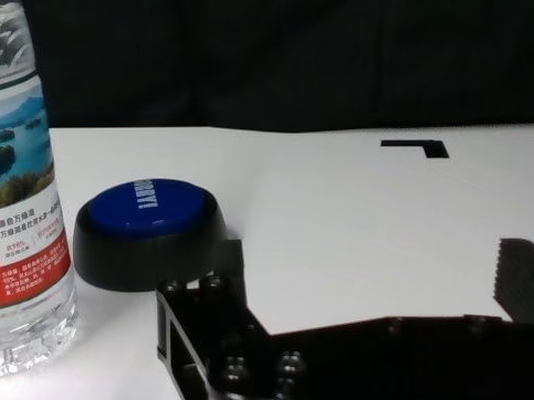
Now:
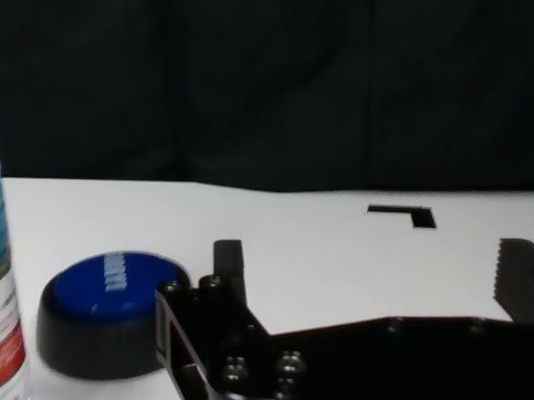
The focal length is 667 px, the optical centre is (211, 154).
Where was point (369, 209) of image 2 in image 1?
[382, 144]
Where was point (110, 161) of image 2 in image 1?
[127, 110]
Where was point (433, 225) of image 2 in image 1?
[446, 156]
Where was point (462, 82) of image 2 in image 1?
[471, 15]
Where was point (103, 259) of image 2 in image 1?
[133, 184]
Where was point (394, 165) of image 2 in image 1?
[405, 100]
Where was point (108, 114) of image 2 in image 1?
[125, 63]
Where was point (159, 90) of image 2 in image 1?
[174, 37]
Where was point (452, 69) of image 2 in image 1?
[461, 2]
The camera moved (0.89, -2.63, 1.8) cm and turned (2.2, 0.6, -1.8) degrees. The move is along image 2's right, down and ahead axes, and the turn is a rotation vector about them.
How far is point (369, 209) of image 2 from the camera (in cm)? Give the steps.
Match in image 1: (382, 144)
Lens distortion: small
Without the rotation = (382, 144) rotated by (-2.2, -0.6, 1.8) degrees = (374, 175)
Disparity in y = 175 - 209 = -34 px
Pixels from centre = 175 - 154 = 21 px
Depth = (focal length · move down - pixels from centre · move ahead) / disparity = (667 · (-2.63) - 21 · 1.8) / (-34) = (-1754.21 - 37.8) / (-34) = -1792.01 / (-34) = 52.7 cm
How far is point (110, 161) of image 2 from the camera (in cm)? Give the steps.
Match in image 1: (127, 110)
Lens distortion: small
Without the rotation = (127, 110) rotated by (-2.2, -0.6, 1.8) degrees = (121, 133)
Disparity in y = 133 - 161 = -28 px
Pixels from centre = 133 - 154 = -21 px
Depth = (focal length · move down - pixels from centre · move ahead) / disparity = (667 · (-2.63) - (-21) · 1.8) / (-28) = (-1754.21 - (-37.8)) / (-28) = -1716.41 / (-28) = 61.3 cm
